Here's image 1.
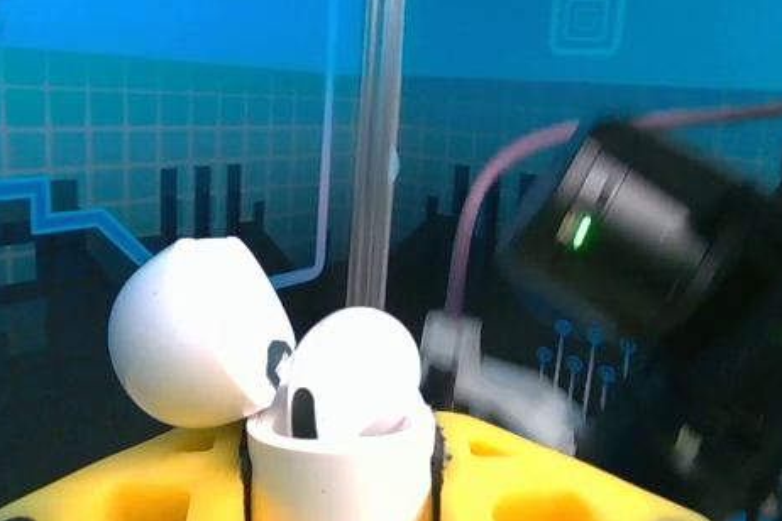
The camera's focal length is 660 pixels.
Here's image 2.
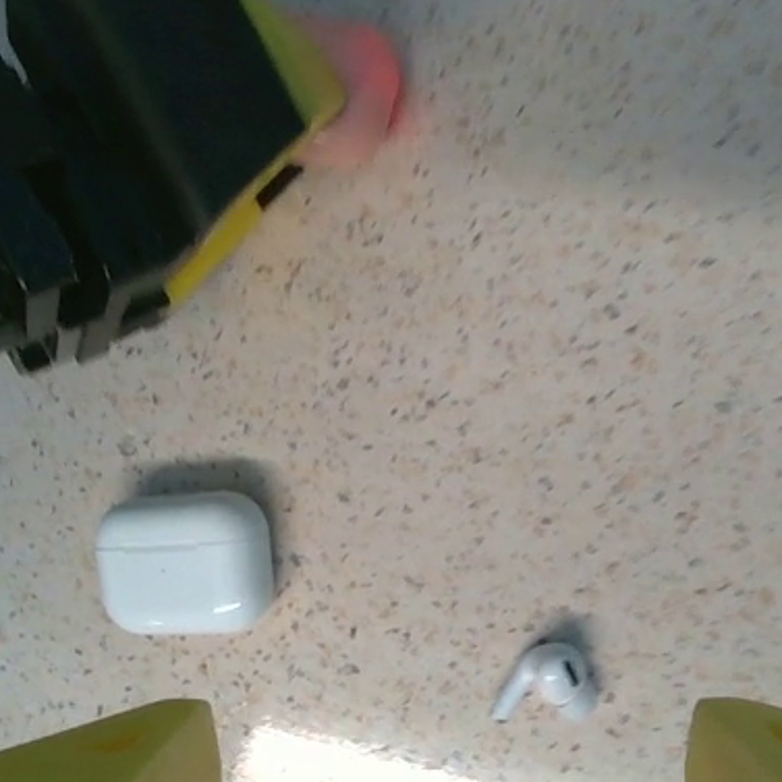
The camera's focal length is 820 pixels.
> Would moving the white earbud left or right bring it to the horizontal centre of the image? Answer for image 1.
Right.
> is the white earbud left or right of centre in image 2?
Right.
